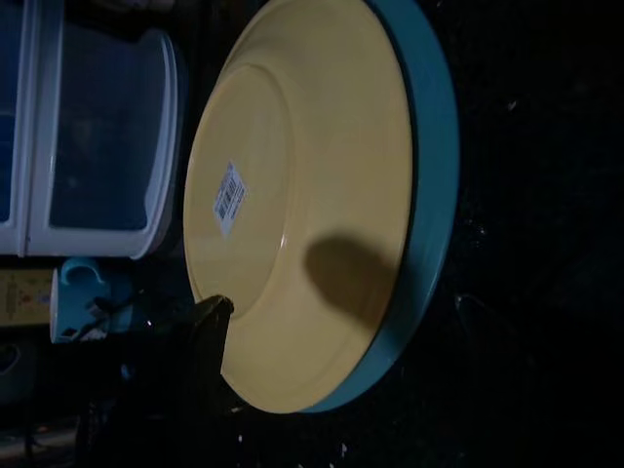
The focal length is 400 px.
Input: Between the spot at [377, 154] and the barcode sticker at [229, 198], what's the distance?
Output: ~0.13 m
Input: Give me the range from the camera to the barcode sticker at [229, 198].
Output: ~0.23 m
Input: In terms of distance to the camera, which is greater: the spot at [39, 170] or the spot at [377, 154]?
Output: The spot at [39, 170]
